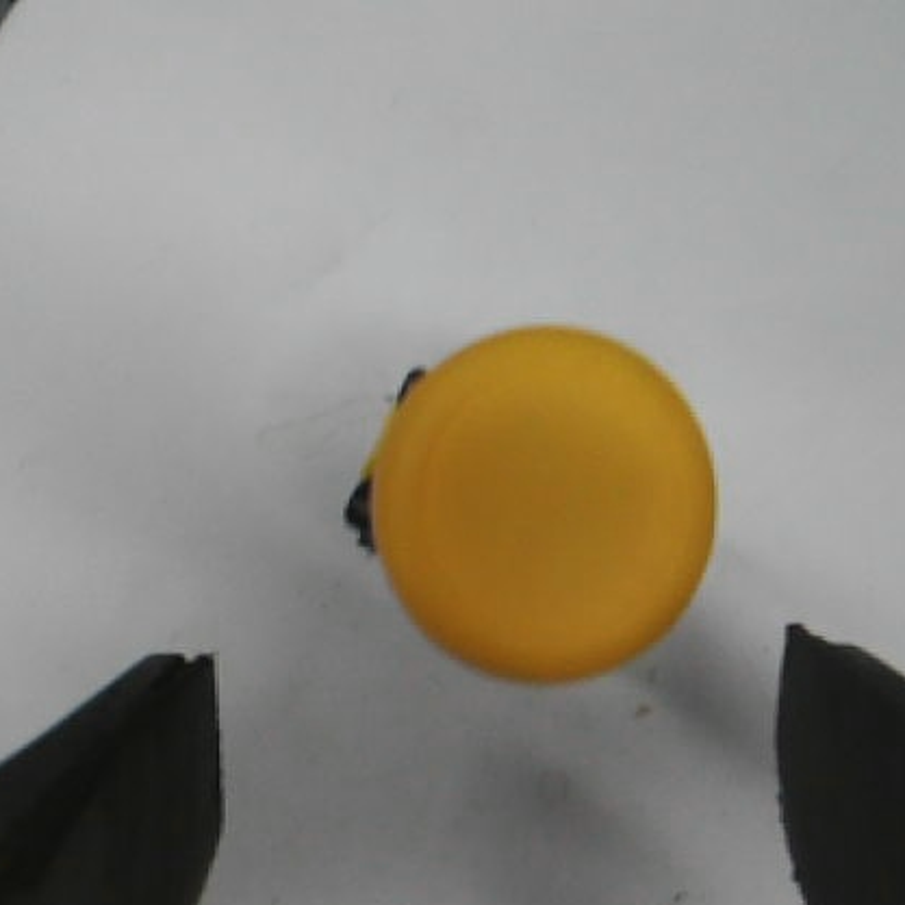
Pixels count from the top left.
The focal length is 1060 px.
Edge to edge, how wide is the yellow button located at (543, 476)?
Probably around 3.9 centimeters.
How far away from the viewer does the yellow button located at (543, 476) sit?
11.8 centimeters.
